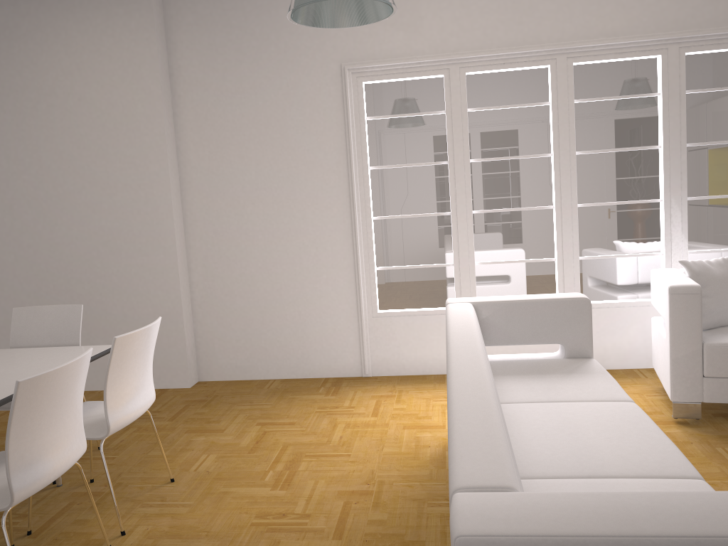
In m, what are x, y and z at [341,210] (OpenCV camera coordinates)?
(-0.18, -0.40, 5.08)

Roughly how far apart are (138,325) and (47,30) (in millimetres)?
2472

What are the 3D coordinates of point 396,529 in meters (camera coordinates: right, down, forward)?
(0.14, 1.20, 2.81)

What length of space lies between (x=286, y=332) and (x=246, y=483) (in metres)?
1.97

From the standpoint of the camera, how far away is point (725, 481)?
3.04 meters

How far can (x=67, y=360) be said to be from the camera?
336cm

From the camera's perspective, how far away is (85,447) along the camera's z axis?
2.71 meters

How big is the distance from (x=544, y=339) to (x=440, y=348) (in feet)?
5.42

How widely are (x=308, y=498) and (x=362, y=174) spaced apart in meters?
2.67

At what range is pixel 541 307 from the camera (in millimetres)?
3506

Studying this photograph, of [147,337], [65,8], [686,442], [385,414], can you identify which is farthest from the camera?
[65,8]

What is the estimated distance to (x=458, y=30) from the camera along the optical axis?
4.82 m

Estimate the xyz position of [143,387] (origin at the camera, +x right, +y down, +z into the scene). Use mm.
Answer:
(-1120, 650, 3199)

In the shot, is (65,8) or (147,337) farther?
(65,8)

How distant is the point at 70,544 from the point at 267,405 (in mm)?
1886

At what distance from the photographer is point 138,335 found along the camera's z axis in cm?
302

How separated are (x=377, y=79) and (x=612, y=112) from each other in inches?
71.3

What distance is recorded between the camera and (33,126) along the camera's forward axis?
16.9 ft

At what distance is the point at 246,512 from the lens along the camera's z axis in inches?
120

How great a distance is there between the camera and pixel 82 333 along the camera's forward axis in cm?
529

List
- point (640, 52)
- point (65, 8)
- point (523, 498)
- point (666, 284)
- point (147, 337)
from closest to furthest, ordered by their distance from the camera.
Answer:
point (523, 498) < point (147, 337) < point (666, 284) < point (640, 52) < point (65, 8)

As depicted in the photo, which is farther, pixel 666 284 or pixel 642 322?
pixel 642 322

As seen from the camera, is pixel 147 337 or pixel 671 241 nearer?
pixel 147 337
